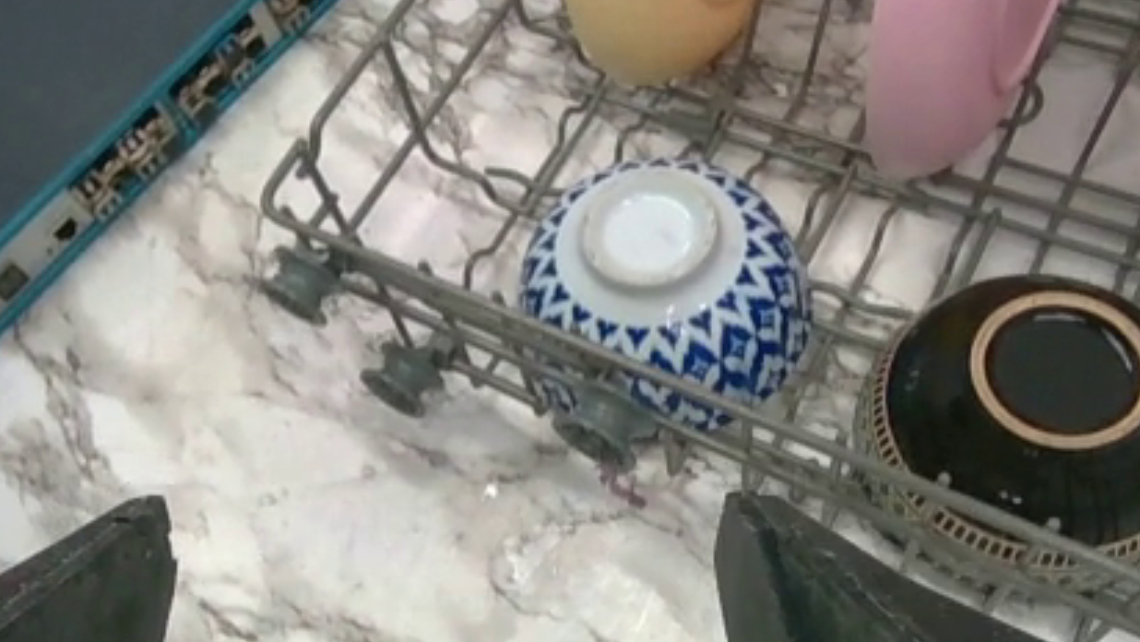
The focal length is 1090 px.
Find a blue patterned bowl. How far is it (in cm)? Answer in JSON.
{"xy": [665, 264], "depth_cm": 38.4}
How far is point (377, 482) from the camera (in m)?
0.44
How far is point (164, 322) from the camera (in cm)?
50.5
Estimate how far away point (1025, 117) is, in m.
0.45
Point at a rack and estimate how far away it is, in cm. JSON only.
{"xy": [408, 214], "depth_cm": 50.1}
